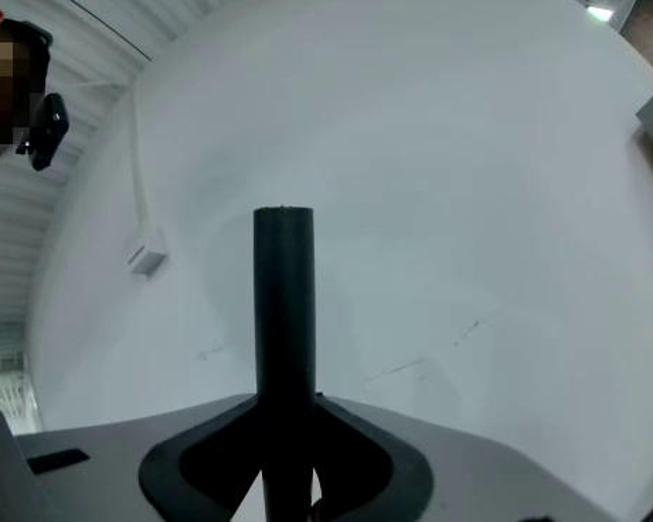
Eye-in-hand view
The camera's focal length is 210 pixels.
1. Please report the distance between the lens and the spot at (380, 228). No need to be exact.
~28 cm
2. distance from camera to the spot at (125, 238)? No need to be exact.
~42 cm
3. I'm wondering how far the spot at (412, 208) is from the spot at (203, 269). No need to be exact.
~34 cm
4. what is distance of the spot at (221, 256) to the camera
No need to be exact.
~33 cm
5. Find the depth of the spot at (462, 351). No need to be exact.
~23 cm
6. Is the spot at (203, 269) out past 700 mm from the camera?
no
